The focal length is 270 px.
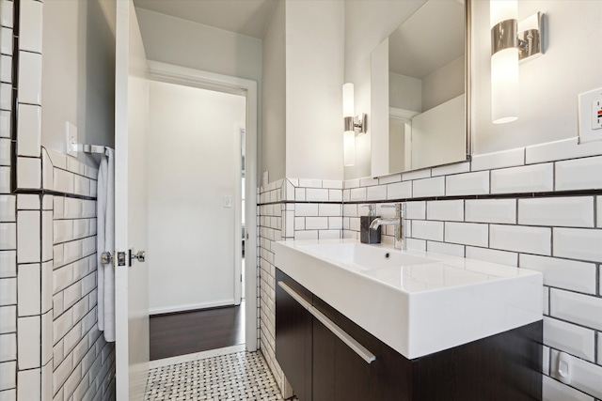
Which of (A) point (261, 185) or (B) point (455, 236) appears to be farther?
(A) point (261, 185)

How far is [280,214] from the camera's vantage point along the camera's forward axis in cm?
162

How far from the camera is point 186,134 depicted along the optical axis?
294 centimetres

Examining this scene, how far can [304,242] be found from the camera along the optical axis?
137 centimetres

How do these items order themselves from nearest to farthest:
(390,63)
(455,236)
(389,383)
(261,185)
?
(389,383) < (455,236) < (390,63) < (261,185)

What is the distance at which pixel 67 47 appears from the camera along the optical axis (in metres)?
0.96

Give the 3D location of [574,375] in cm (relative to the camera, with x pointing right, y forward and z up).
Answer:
(66, 65, -42)

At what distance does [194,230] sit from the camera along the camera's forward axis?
116 inches

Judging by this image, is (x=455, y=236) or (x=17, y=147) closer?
(x=17, y=147)

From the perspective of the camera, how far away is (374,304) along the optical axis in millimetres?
634

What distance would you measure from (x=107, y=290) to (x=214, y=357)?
1172 mm

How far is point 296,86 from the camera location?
160 cm

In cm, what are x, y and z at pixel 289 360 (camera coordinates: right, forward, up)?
(-5, 124, -74)

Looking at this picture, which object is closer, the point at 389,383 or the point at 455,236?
the point at 389,383

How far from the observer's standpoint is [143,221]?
158cm

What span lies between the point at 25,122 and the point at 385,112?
137 centimetres

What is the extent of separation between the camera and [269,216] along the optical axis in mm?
1873

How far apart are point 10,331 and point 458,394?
1.12m

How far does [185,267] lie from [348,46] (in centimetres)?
261

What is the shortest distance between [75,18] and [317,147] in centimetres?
121

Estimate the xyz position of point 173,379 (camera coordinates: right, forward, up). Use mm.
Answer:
(-829, 1739, -1168)

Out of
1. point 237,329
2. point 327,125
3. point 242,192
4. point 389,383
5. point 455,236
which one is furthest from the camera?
point 242,192

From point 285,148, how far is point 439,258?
3.31 feet
